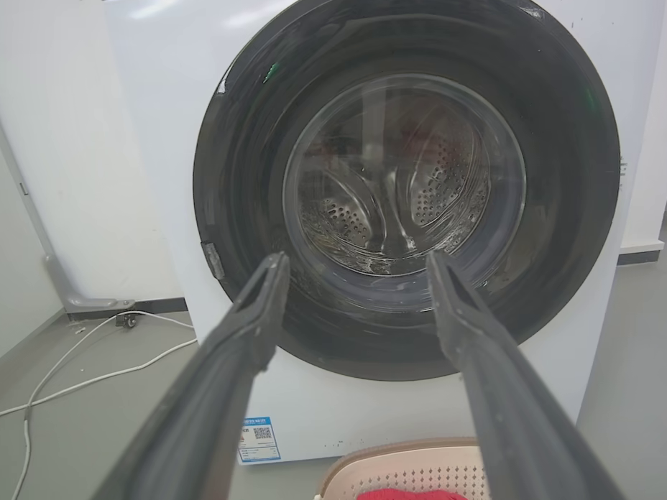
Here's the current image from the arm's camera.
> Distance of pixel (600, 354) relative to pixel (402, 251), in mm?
about 649 mm
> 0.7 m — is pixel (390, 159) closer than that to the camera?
yes
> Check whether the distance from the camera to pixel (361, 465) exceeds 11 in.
yes
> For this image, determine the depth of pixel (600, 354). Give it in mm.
about 792 mm
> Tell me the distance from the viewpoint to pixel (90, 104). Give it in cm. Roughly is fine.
about 95 cm
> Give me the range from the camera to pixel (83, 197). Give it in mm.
about 1070 mm
